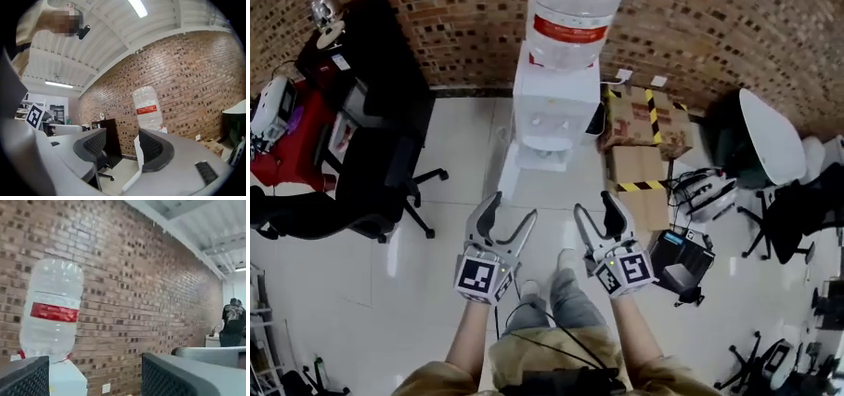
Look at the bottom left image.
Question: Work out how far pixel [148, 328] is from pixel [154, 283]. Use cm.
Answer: 56

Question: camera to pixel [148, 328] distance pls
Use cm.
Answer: 169

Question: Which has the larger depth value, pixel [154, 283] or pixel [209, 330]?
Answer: pixel [209, 330]

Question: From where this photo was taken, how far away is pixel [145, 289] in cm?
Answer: 165

